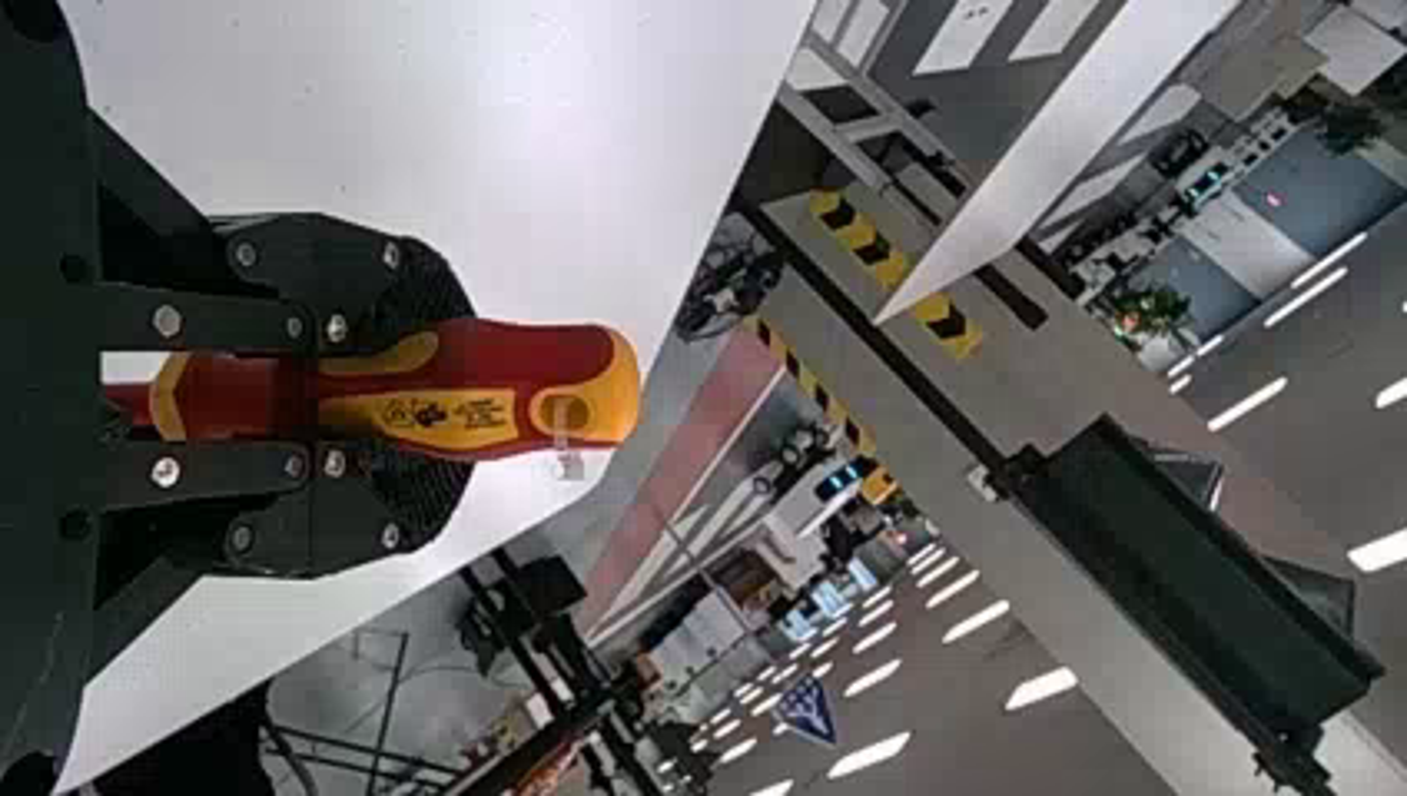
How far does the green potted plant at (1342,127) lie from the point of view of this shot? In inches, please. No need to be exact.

399

